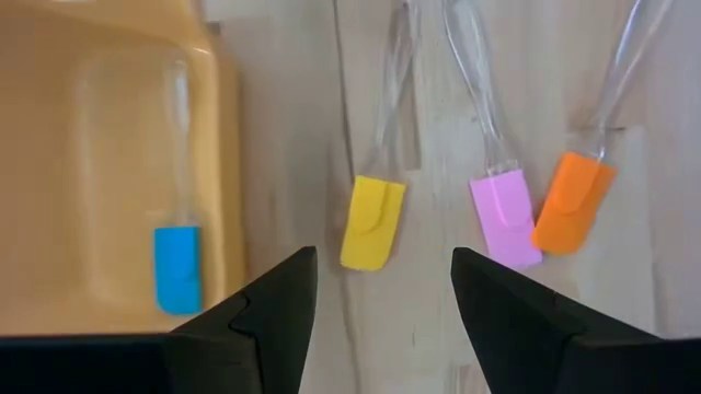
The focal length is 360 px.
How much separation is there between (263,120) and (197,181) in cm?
6.0

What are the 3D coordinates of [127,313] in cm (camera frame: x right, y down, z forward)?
(-14.8, 7.4, 23.0)

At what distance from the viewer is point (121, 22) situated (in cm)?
21.0

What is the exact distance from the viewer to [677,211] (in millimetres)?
208

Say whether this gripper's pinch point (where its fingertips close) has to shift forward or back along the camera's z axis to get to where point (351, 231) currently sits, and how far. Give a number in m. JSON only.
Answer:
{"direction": "forward", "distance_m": 0.116}

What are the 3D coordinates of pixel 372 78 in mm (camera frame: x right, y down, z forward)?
(12, -77, 223)

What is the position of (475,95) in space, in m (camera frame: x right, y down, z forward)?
(0.075, -0.064, 0.217)

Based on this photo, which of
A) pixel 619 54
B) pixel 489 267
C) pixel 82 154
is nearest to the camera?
pixel 489 267

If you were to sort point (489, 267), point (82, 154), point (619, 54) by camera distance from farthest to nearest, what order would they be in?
point (82, 154), point (619, 54), point (489, 267)

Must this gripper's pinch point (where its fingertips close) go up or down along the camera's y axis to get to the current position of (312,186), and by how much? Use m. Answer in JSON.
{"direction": "up", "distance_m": 0.028}

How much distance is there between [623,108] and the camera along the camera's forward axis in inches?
8.18

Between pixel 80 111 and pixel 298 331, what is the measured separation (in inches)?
9.89

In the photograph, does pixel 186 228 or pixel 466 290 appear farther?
pixel 186 228

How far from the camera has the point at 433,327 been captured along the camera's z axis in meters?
0.228

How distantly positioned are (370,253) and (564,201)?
0.120 m

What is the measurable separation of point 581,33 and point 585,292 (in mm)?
157

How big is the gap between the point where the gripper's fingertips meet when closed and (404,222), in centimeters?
11.9

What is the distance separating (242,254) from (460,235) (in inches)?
5.66

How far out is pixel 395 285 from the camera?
0.229 metres

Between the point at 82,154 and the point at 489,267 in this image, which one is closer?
the point at 489,267

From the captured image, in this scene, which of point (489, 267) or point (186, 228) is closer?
point (489, 267)

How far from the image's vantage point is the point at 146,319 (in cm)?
22.7

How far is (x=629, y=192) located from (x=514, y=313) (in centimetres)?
19.2

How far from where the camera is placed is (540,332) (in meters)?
0.065

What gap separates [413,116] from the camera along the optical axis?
0.727 feet

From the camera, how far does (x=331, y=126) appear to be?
228 mm

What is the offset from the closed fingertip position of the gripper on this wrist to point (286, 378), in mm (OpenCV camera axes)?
(-25, 19, -34)
